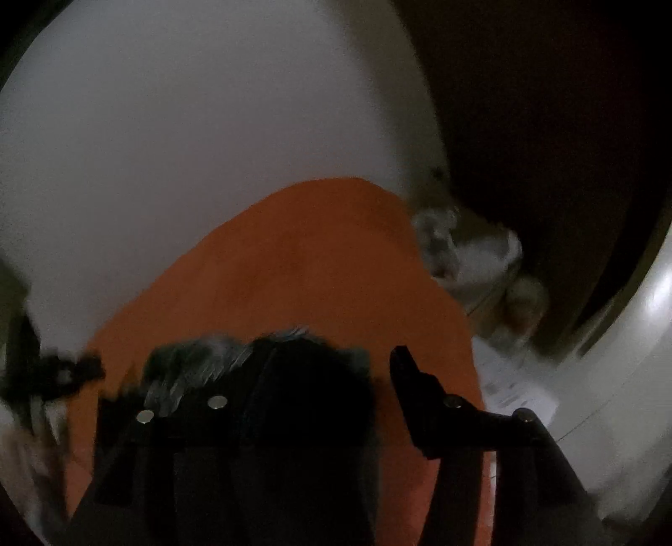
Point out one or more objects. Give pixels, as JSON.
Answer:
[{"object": "white sheet", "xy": [513, 387]}, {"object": "dark garment", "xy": [294, 403]}, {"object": "orange cover", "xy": [303, 261]}]

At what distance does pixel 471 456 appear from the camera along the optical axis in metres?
0.057
